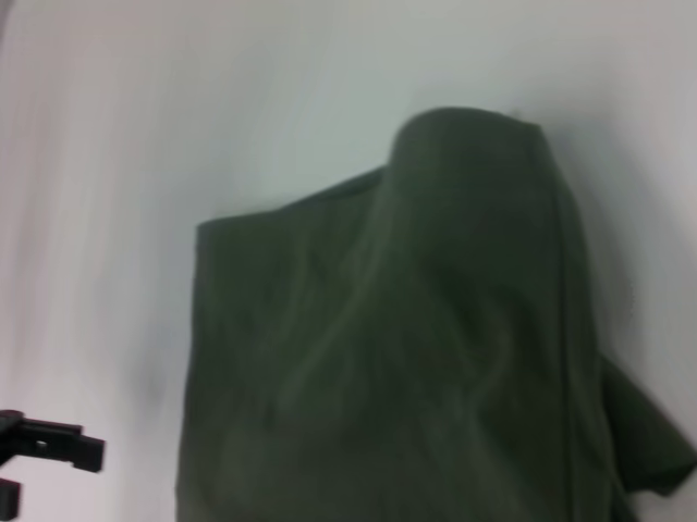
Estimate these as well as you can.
Q1. Which is closer to the camera if you compare the point at (71,258) and the point at (467,84)?
A1. The point at (467,84).

Q2. Depth-wise, which is further back, the point at (465,252) or the point at (205,240)?
A2. The point at (205,240).

Q3. 200 centimeters: is the point at (0,127) farther than that from the camera? Return a boolean.
A3. False

